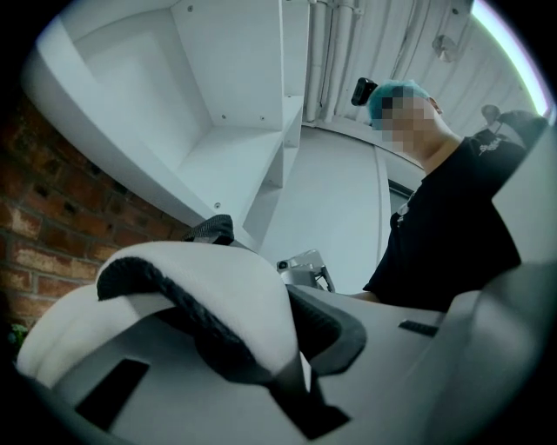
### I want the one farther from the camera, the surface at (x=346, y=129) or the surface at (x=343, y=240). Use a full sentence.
Between the surface at (x=346, y=129) and the surface at (x=343, y=240), the greater distance from the camera belongs to the surface at (x=346, y=129).

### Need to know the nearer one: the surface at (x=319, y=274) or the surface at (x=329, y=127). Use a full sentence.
Looking at the surface at (x=319, y=274) and the surface at (x=329, y=127), what sits nearer the lens is the surface at (x=319, y=274).

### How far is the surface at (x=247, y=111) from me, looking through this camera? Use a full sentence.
The z-distance from the camera to the surface at (x=247, y=111) is 0.295 m.

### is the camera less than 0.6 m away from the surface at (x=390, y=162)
no

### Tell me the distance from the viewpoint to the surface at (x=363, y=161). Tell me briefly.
The surface at (x=363, y=161) is at a depth of 1.117 m.

